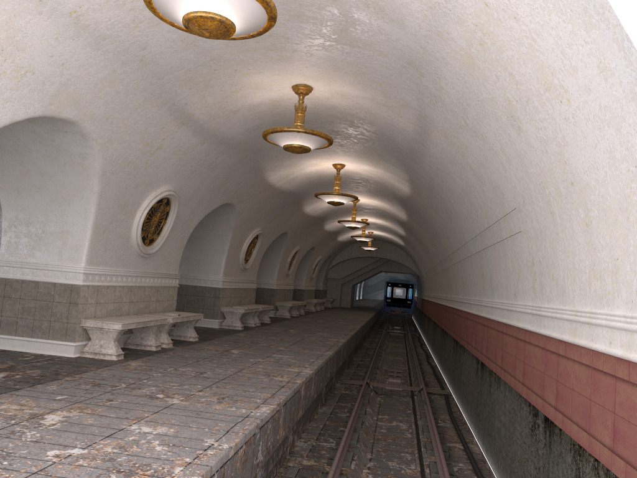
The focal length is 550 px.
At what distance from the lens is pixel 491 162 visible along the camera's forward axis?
5.90 m

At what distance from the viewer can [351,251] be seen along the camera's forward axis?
1248 inches

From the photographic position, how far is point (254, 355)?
906 cm

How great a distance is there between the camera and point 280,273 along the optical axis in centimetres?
1984

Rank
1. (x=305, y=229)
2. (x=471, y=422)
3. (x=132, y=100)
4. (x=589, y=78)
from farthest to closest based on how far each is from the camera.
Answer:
(x=305, y=229)
(x=471, y=422)
(x=132, y=100)
(x=589, y=78)

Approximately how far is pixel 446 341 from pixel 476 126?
1062 cm

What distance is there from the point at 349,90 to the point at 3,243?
209 inches

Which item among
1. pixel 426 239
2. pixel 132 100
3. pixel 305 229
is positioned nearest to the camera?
pixel 132 100

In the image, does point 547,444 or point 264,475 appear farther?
point 264,475

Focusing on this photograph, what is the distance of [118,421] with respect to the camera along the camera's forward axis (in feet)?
14.8

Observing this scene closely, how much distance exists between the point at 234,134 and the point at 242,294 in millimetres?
6898

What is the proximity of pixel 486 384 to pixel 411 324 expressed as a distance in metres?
31.4

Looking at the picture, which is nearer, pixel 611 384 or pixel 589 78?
pixel 589 78

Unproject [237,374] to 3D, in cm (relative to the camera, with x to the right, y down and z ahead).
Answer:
(-104, 176, 714)

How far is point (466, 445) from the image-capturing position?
8.23 m

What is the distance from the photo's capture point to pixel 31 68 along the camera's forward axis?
5.23 meters

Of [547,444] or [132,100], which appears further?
[132,100]

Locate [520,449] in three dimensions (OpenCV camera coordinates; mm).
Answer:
(2182, 2269, 5962)

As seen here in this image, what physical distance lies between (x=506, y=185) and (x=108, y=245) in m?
5.59

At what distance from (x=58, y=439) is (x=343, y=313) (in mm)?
22360

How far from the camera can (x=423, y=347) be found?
22637 millimetres

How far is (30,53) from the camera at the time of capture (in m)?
5.09

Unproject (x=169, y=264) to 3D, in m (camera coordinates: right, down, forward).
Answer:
(-2.79, 0.48, 10.31)
